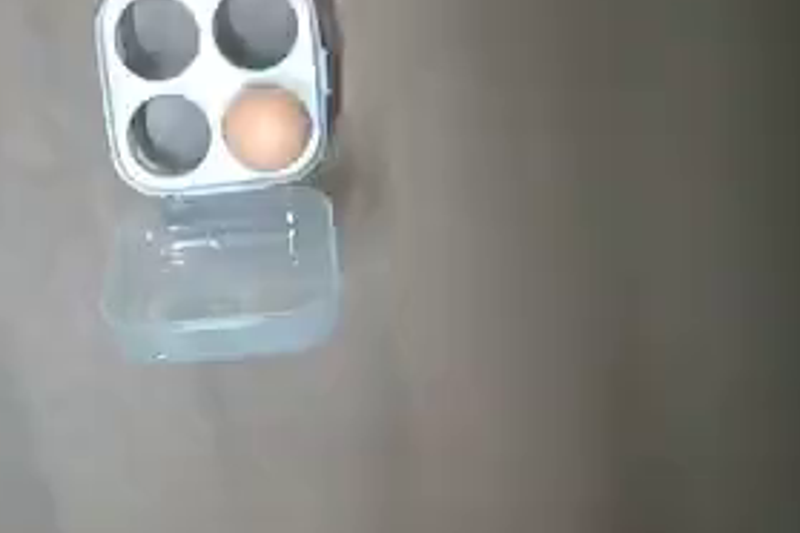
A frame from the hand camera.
Input: need width of the brown egg located at (268, 121)
A) 2.1 centimetres
B) 7.3 centimetres
C) 4.0 centimetres
D) 13.4 centimetres
Output: C) 4.0 centimetres
